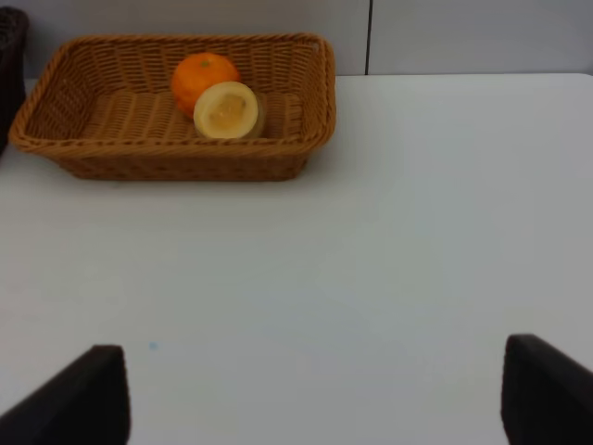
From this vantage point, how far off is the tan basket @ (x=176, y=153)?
18.6 in from the camera.
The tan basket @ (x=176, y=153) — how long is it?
11.3 in or so.
